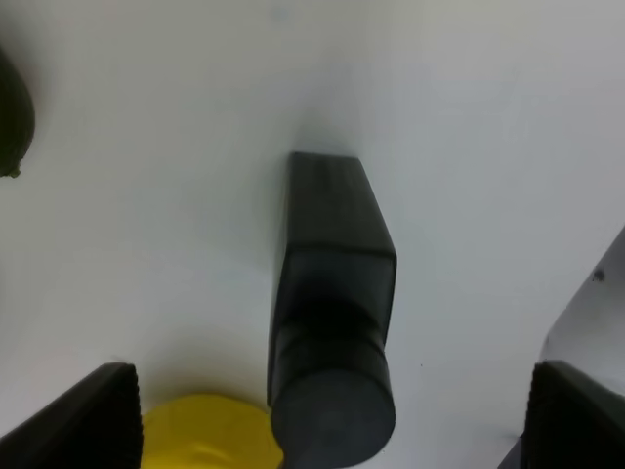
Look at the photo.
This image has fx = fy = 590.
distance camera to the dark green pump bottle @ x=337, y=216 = 7.3 in
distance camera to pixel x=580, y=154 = 10.6 in
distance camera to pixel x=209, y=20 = 9.5 in
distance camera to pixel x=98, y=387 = 4.2 in
